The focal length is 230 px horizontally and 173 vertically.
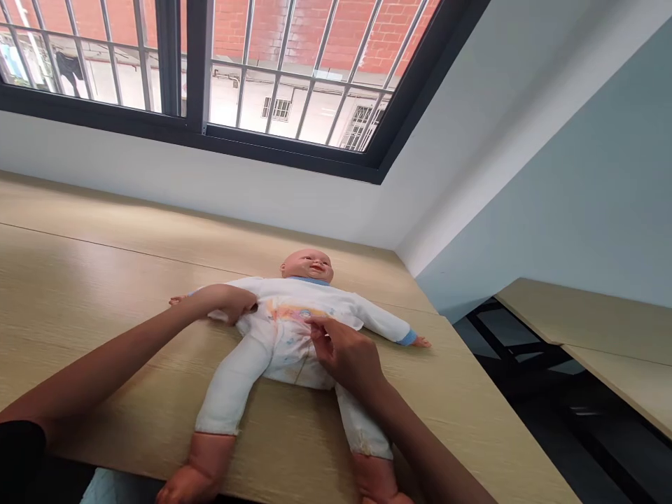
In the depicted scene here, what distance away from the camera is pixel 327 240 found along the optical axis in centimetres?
82.7

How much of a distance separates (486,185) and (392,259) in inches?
14.92

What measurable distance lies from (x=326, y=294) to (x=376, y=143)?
0.614m

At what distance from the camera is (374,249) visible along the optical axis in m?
0.936

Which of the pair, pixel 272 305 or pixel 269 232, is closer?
pixel 272 305

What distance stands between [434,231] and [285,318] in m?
0.610

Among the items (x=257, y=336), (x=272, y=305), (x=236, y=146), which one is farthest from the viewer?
(x=236, y=146)

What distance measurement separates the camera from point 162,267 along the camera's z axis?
457 millimetres

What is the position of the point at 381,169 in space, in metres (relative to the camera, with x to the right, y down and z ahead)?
(0.133, -0.340, 0.765)

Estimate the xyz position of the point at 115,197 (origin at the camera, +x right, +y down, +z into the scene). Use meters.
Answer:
(-0.751, -0.253, 0.632)

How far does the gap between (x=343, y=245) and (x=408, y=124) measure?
49.0cm

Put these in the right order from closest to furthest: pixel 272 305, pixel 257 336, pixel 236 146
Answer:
pixel 257 336
pixel 272 305
pixel 236 146

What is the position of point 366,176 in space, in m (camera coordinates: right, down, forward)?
(0.091, -0.321, 0.778)

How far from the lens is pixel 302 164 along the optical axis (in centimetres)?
74.2

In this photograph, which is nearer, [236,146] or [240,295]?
[240,295]

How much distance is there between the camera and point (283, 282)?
1.478ft

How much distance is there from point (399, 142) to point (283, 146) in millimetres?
337

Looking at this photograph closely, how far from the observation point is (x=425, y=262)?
2.561ft

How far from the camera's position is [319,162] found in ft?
2.423

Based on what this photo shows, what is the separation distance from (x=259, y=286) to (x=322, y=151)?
595mm

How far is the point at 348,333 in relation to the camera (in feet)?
0.996

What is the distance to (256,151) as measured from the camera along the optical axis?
2.325 feet
